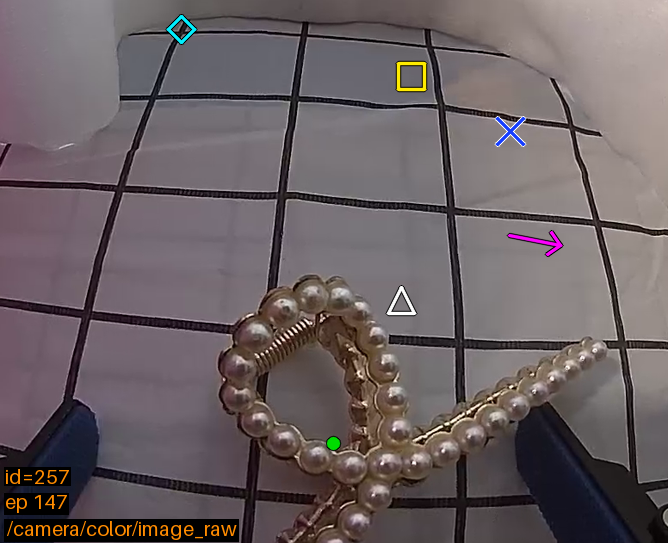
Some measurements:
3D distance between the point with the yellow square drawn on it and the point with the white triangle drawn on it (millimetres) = 83
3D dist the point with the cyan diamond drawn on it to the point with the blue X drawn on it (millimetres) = 124
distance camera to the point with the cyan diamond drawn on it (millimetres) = 177
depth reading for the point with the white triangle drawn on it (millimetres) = 131
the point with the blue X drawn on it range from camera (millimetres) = 160
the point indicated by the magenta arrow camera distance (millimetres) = 142
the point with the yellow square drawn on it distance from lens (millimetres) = 169
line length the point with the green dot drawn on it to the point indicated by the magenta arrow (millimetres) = 84
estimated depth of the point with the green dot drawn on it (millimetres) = 114
